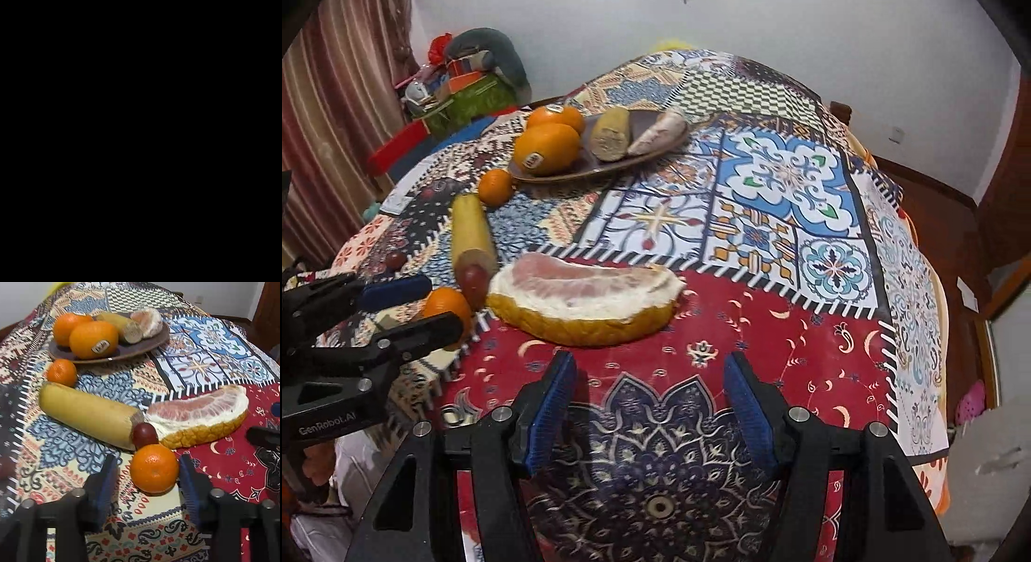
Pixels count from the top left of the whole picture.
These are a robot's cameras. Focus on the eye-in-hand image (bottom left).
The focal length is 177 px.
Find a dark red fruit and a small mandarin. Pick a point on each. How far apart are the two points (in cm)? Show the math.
Dark red fruit: pixel (145, 434), depth ≈ 13.2 cm
Small mandarin: pixel (154, 468), depth ≈ 10.7 cm
Gap in the image plane ≈ 2.0 cm
Depth gap = 13.2 - 10.7 = 2.5 cm
Straight-line distance = √(gap in the image plane² + depth gap²) = √(2.0² + 2.5²) = 3.2 cm
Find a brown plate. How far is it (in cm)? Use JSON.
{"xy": [145, 349], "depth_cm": 20.7}
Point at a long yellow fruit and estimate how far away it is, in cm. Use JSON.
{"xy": [87, 413], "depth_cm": 13.6}
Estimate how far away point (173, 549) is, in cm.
8.9
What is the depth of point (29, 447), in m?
0.135
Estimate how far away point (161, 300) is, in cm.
47.3
